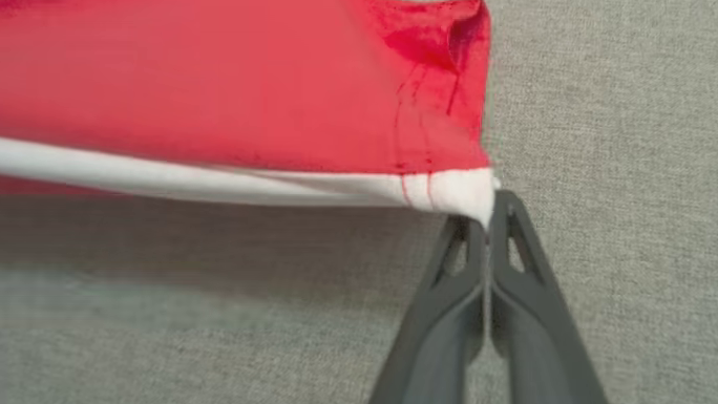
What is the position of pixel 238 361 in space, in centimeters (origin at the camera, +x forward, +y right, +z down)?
(16.2, -3.3, 4.6)

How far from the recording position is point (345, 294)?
16.2 centimetres

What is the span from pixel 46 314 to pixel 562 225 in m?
0.17

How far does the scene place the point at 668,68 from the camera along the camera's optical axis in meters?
0.17

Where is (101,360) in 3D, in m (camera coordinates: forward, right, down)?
(0.176, -0.076, 0.047)

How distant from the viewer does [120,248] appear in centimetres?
19.2

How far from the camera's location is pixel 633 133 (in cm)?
16.2

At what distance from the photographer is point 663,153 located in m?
0.16

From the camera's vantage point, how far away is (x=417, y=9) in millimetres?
200

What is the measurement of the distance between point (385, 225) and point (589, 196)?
0.215ft

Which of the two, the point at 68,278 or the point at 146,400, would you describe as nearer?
the point at 146,400

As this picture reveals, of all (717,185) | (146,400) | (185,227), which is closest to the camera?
(717,185)

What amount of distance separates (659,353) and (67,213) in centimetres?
20.0

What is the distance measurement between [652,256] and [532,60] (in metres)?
0.09

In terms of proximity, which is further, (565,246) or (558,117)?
(558,117)

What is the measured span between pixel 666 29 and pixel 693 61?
0.064ft

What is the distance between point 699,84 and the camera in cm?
16.7

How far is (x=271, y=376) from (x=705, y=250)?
0.13 metres

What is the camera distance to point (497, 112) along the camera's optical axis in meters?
0.18

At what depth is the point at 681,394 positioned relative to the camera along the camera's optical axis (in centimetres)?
12.3

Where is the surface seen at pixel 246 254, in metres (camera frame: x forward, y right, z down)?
(0.178, -0.035, 0.017)

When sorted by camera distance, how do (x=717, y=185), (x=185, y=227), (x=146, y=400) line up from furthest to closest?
(x=185, y=227), (x=146, y=400), (x=717, y=185)
